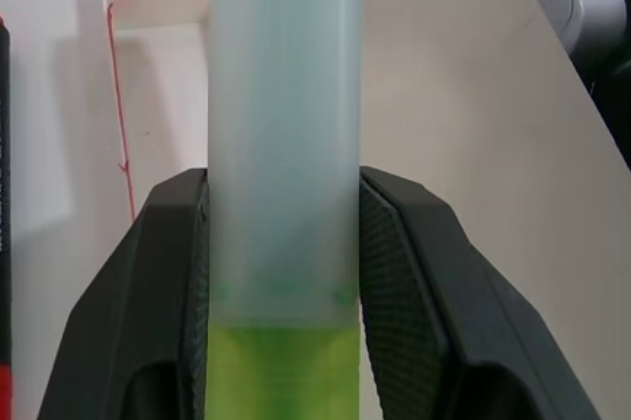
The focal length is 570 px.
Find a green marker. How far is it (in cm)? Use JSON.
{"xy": [282, 153], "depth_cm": 8.8}
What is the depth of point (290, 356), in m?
0.09
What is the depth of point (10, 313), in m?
0.12
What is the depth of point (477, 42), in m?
0.18
